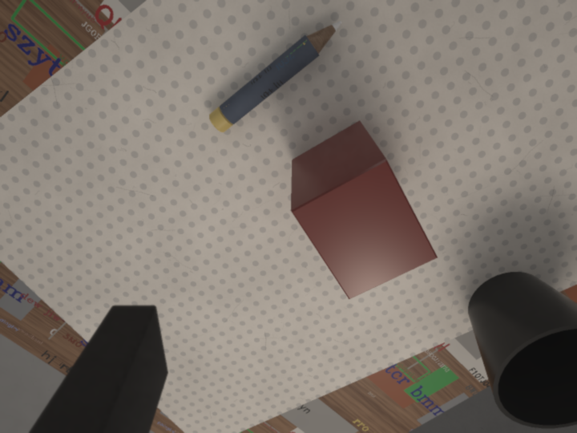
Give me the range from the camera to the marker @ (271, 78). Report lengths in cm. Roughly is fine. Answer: 24
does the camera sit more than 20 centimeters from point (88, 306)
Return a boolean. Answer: True
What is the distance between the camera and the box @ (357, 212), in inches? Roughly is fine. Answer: 8
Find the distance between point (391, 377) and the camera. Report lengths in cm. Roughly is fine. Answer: 35
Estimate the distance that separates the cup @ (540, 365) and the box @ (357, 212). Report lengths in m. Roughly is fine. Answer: 0.22
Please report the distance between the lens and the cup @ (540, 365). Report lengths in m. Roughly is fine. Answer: 0.30
